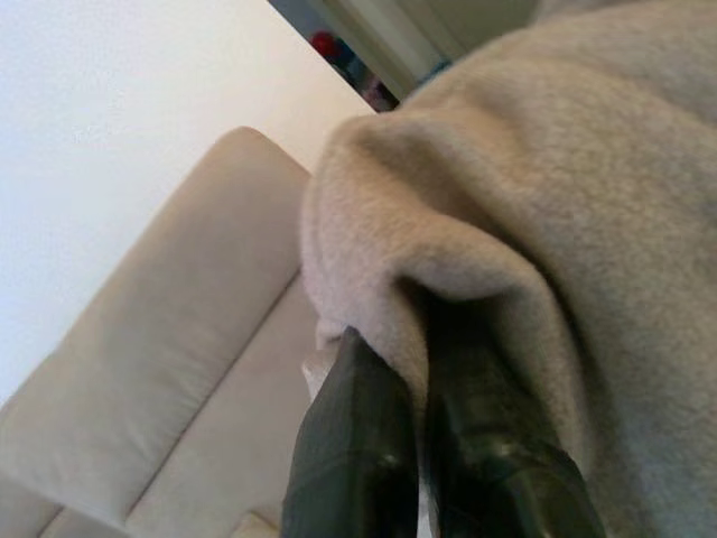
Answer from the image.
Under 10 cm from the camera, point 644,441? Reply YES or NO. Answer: YES
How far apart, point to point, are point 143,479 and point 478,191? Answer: 74.3 cm
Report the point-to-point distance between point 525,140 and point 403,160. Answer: 2.1 cm
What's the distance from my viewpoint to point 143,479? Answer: 66.1 cm
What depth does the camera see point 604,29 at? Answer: 7.7 cm
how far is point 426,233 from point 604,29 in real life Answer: 5.1 cm
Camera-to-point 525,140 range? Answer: 7.2 cm
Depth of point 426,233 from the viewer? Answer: 6.5 cm
